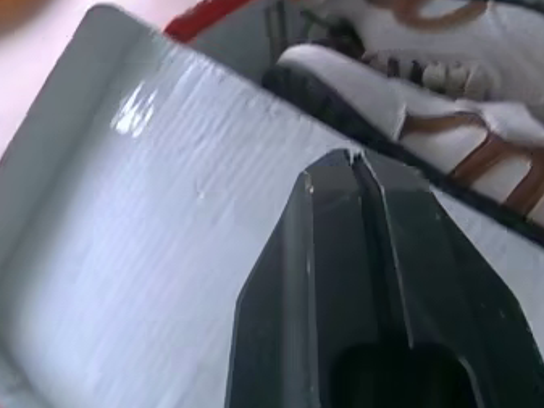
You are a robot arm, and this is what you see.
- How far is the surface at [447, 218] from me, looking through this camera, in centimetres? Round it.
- It's 7 cm away.
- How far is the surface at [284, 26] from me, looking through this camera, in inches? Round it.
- That's 10 in.
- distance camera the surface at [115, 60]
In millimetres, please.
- Looks like 214 mm.
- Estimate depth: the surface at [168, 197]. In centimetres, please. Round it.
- About 19 cm from the camera.
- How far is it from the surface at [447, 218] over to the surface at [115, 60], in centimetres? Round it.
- Best guess: 17 cm.
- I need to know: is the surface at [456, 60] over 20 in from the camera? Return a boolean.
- false
